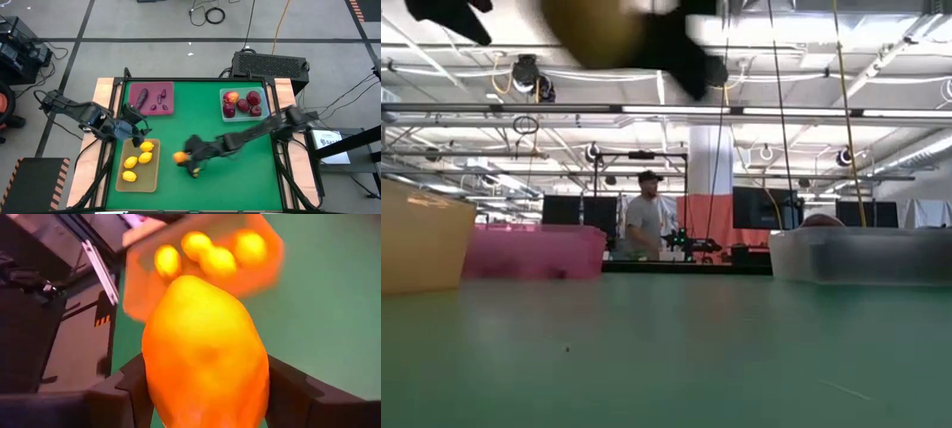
Query: What's the range from the camera to the orange fruit at pixel [205, 356]?
Result: 7.0 cm.
Query: From this vantage point, how far off is the surface at [256, 250]?
Result: 29.9 cm.
Query: What's the camera depth reading for the surface at [94, 313]?
Result: 198.2 cm.
Query: which is deeper the surface at [254, 274] or the surface at [10, 361]
Result: The surface at [10, 361].
Query: whether the surface at [299, 259] is farther from the viewer than the surface at [324, 390]
Return a boolean.
Result: True
Query: Find the distance between the surface at [265, 388] and the camera.
Result: 7.9 cm.
